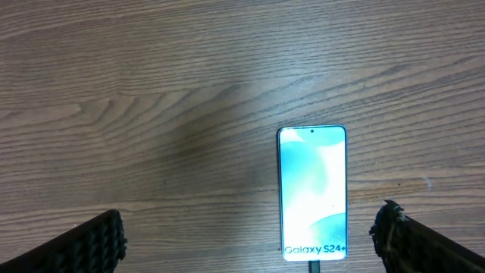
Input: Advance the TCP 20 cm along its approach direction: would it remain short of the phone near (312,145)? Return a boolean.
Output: false
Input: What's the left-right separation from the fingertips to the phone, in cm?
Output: right by 7.7
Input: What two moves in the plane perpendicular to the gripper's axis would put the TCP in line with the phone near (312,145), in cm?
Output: right by 7.7; down by 5.6
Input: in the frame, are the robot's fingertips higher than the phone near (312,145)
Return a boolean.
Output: false
